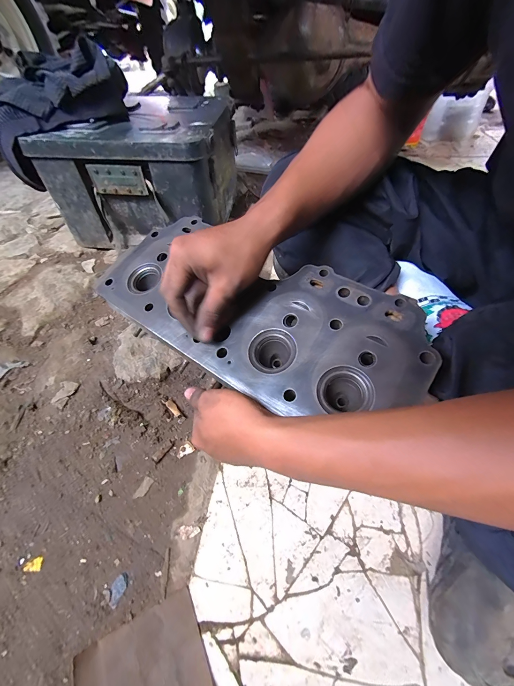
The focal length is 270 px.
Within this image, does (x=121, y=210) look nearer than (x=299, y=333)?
No

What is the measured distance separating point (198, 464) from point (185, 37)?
1244 millimetres

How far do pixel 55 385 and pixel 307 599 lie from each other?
0.413m

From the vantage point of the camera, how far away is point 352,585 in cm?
25.8

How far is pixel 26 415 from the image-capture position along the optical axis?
37.7 centimetres

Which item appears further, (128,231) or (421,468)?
(128,231)

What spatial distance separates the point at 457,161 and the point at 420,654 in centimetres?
147.2

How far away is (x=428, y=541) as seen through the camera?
280 millimetres

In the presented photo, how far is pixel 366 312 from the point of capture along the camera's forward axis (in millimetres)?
286

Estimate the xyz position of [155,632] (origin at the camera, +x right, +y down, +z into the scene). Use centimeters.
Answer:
(-8.8, 25.1, 23.8)

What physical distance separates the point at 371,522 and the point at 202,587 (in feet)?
0.592

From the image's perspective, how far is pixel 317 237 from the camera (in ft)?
1.257

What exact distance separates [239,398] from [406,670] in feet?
0.839

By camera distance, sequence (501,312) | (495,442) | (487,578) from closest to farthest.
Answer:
(495,442), (487,578), (501,312)

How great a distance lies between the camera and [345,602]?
25.0 cm

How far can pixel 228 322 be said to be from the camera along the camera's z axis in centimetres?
31.6

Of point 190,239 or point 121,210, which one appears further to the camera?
point 121,210

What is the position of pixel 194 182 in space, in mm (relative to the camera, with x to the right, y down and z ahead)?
(-123, -314, 538)

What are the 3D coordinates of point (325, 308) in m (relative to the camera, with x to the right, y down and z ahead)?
(0.074, -0.038, 0.297)

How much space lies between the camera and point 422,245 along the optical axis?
0.380 m

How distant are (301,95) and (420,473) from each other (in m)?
1.197

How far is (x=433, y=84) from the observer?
0.889 feet

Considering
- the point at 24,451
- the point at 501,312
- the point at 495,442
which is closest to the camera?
the point at 495,442
